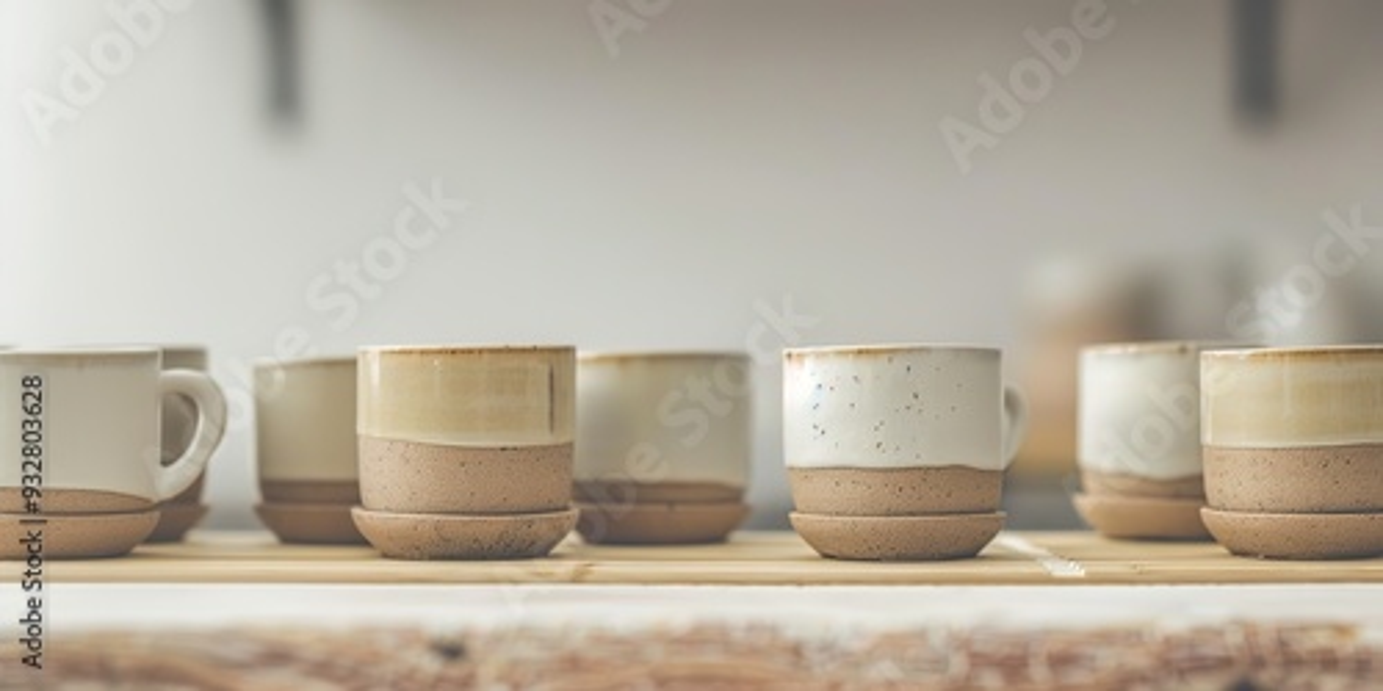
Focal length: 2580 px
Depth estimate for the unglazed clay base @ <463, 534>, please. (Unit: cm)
roughly 100 cm
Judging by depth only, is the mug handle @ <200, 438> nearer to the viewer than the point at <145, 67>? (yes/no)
yes
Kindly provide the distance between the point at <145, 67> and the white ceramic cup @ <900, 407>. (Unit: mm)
roughly 475 mm
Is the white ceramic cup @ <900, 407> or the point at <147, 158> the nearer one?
the white ceramic cup @ <900, 407>
